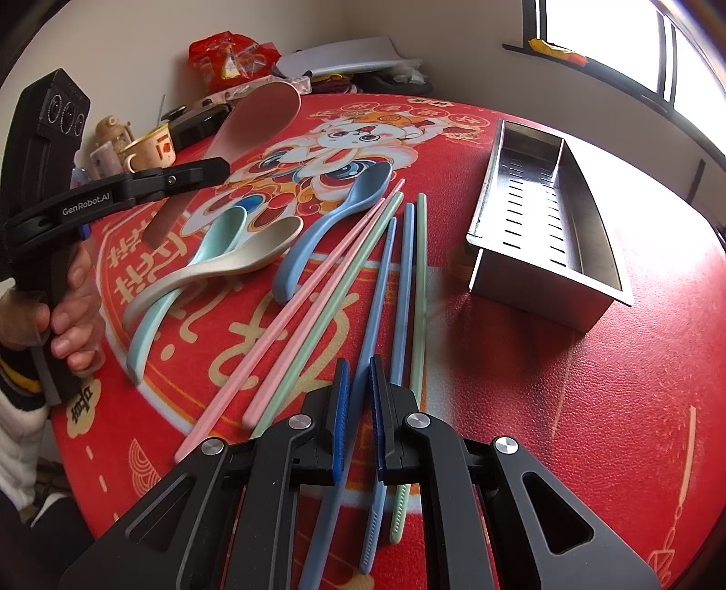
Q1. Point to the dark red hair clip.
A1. dark red hair clip not visible

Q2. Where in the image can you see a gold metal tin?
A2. gold metal tin not found

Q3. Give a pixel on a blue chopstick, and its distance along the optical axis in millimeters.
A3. (381, 282), 162 millimetres

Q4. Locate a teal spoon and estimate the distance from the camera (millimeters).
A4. (218, 236), 190 millimetres

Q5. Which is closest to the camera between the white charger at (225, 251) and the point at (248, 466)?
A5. white charger not found

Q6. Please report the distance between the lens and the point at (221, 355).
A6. 143 millimetres

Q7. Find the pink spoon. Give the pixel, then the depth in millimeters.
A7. (263, 118), 141 millimetres

